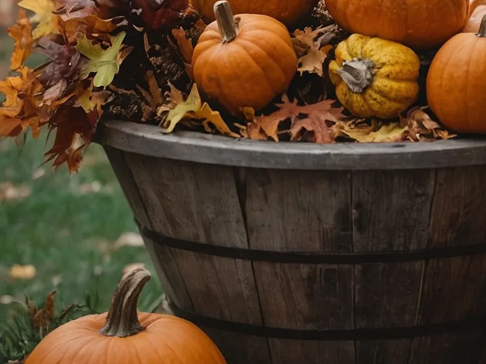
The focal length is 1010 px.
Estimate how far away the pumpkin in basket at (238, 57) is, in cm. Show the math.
Edge pixels: (265, 15), (222, 108)
Physical size ≈ 23.2 cm
Size in the image = √((265 − 222)² + (108 − 15)²) = 102 px
Depth = focal length × physical size / size in the image = 1010 × 23.2 / 102 = 229.7 cm
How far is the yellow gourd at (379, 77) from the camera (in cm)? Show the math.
Edge pixels: (328, 75), (418, 75)
Physical size ≈ 20.3 cm
Size in the image = 418 − 328 = 90 px
Depth = focal length × physical size / size in the image = 1010 × 20.3 / 90 = 227.8 cm
